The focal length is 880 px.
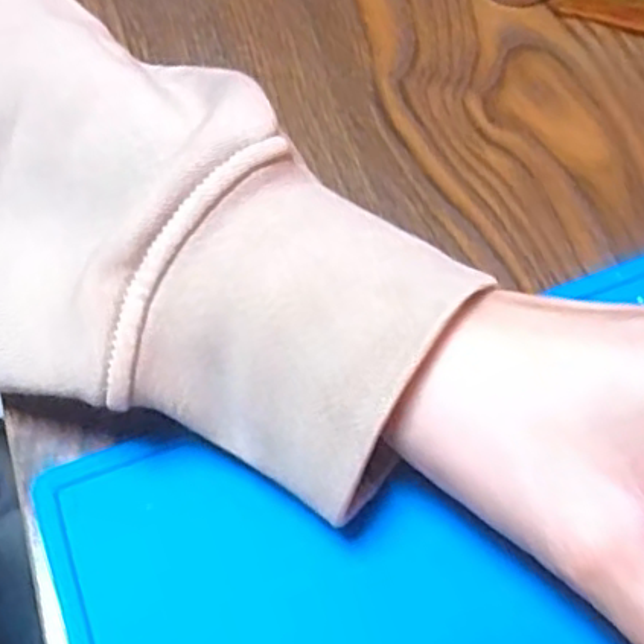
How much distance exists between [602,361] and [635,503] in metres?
0.031

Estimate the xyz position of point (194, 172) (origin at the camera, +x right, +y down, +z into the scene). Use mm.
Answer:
(-30, -35, 204)

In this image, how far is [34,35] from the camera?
23.9cm

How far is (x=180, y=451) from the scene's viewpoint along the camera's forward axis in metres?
0.241

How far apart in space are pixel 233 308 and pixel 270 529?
0.221 feet

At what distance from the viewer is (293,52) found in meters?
0.309

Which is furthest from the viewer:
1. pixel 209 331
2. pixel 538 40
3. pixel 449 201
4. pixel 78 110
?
pixel 538 40

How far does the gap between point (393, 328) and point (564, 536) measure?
5.7cm

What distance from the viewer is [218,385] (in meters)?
0.209

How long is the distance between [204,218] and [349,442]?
6.2cm

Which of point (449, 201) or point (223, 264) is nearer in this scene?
point (223, 264)

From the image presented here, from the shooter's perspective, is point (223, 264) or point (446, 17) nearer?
point (223, 264)

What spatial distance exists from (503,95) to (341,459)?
0.517 feet

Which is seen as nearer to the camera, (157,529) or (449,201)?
(157,529)

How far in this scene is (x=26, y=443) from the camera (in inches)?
9.59

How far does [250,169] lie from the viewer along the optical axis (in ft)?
0.691

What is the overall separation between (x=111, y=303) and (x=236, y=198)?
0.038 meters

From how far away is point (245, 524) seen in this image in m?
0.236

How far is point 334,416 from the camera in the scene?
19.4 centimetres

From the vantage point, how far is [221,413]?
0.695 ft

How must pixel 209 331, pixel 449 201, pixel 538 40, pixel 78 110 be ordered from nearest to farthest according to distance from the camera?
1. pixel 209 331
2. pixel 78 110
3. pixel 449 201
4. pixel 538 40

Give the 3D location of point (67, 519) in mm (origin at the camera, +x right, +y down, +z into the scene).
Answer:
(-68, 53, 234)

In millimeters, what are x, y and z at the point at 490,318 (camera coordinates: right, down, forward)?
(38, -1, 202)
